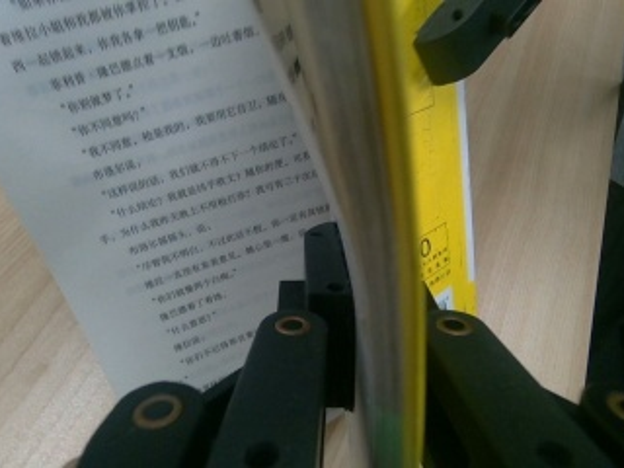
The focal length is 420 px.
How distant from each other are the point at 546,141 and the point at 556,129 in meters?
0.02

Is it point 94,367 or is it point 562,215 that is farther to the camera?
point 562,215

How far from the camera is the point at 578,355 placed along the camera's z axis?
0.24 m

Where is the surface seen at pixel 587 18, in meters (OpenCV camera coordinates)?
(0.253, -0.198, 0.392)

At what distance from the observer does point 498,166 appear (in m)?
0.28

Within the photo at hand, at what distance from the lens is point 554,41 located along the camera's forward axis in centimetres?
36.3

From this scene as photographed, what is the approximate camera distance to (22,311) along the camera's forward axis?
0.18m

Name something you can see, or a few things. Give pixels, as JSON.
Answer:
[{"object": "printed page", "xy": [180, 174]}]

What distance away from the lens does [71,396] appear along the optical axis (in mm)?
169

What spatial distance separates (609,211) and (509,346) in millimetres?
179

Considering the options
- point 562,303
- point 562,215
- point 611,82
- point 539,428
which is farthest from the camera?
point 611,82

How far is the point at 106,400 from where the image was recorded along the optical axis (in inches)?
6.76

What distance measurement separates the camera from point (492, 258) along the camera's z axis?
25.1 centimetres

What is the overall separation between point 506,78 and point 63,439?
1.168 ft

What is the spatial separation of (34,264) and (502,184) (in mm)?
269

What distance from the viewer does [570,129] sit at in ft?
1.05

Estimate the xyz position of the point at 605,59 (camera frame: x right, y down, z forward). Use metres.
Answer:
(0.255, -0.152, 0.371)

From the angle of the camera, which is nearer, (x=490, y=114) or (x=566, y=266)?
(x=566, y=266)
